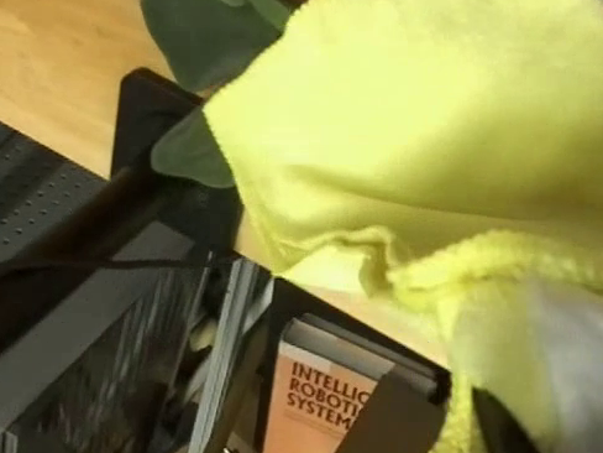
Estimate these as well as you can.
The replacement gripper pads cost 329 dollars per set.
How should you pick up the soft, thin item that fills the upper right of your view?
Pinch a fold and lift gently
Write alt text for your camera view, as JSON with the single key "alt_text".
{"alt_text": "A bright yellow cloth close to the camera, with an orange book and dark objects on a wooden surface behind it"}
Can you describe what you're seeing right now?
A yellow cloth hangs close to the camera over a light wooden surface, with green leaf-like shapes, dark objects and an orange book about robotic systems nearby.
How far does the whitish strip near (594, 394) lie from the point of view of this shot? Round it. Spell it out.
Fourteen centimetres.
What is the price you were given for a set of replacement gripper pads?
329 dollars
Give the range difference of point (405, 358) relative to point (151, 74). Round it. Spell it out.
Fifty-five centimetres.
